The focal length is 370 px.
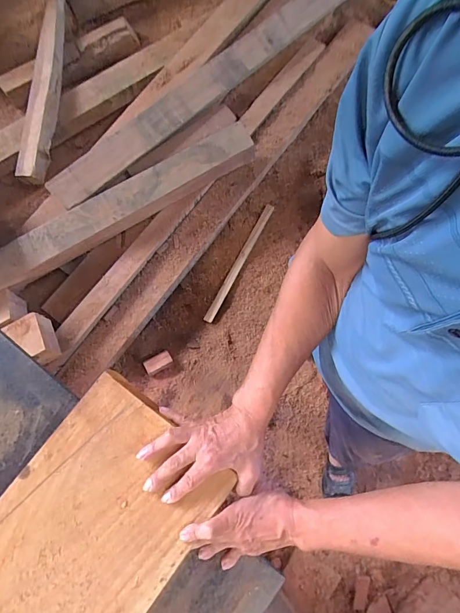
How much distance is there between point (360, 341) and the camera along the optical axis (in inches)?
15.81

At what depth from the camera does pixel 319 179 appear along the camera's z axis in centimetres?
162.0

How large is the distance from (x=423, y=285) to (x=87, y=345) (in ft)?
3.972

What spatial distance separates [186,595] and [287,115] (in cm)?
171.7

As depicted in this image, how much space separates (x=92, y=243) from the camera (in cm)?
133.0

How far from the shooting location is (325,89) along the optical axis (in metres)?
1.717

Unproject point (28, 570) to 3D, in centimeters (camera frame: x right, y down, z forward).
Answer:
(-25.9, 34.0, 47.1)

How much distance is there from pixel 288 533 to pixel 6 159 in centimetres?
155.0

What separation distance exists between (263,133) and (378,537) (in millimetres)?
1552

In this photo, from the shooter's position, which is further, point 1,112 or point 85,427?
point 1,112

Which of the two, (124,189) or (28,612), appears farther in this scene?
(124,189)

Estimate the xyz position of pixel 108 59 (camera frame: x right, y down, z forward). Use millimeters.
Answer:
(-591, -1200, 1778)

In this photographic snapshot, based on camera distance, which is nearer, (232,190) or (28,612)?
(28,612)

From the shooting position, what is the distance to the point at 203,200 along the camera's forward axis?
4.783ft

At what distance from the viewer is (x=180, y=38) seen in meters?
1.783

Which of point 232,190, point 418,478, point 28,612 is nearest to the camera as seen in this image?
point 28,612

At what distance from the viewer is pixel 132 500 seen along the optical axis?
1.604ft

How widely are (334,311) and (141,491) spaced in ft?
1.150

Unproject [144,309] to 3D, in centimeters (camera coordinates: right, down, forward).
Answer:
(-31.3, 1.0, 134.8)

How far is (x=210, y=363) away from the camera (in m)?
1.426

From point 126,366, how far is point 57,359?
0.240 meters

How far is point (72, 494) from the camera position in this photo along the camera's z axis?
0.492m

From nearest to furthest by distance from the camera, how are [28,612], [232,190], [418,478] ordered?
[28,612] → [418,478] → [232,190]
